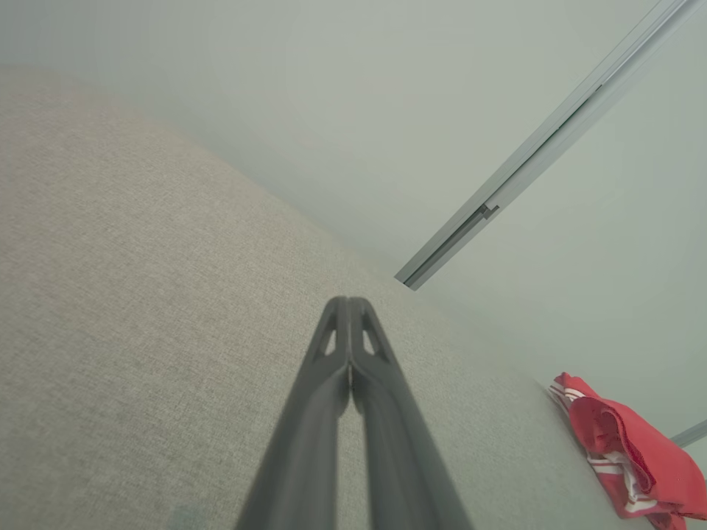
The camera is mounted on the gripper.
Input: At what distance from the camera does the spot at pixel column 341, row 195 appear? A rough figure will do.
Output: 71 centimeters
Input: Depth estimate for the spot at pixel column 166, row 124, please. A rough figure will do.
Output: 40 centimeters
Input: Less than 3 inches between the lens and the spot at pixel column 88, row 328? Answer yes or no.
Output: no
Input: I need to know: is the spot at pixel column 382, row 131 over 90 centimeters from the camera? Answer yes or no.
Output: no
